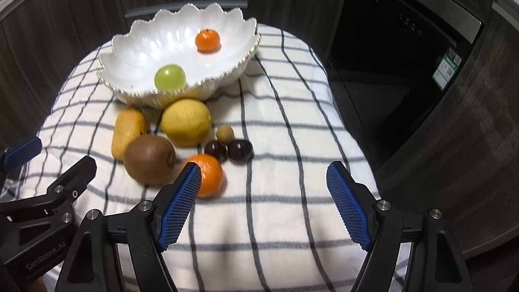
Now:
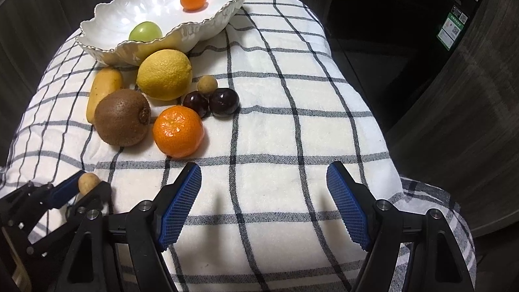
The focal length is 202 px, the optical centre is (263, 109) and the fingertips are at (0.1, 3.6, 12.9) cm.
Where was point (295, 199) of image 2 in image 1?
[299, 231]
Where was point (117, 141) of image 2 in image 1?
[146, 180]
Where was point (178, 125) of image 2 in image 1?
[204, 172]
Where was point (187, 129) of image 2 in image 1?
[211, 175]
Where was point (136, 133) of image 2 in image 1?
[165, 174]
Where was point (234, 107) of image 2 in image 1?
[248, 155]
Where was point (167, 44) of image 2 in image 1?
[189, 94]
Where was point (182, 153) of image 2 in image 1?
[206, 193]
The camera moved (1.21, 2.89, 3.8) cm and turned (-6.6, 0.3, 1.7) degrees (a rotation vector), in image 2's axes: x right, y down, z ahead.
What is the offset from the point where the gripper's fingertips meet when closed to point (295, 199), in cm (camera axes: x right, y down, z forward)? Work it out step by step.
Same point in image 1: (299, 231)
Lens distortion: too large to triangulate
Depth ≈ 15.6 cm
Right of the camera ≈ 2.7 cm
Down from the camera ≈ 7.5 cm
Offset = (right, down, depth) - fingertips = (2.7, 7.5, 15.6) - (0.1, 3.6, 12.9) = (2.6, 3.9, 2.7) cm
Between the fingers? no
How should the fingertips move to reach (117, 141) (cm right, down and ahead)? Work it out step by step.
Same point in image 1: (146, 180)
Lens distortion: too large to triangulate
Depth ≈ 14.7 cm
Right of the camera ≈ -13.3 cm
Down from the camera ≈ 2.9 cm
Offset = (right, down, depth) - fingertips = (-13.3, 2.9, 14.7) - (0.1, 3.6, 12.9) = (-13.4, -0.7, 1.8) cm
Between the fingers? no
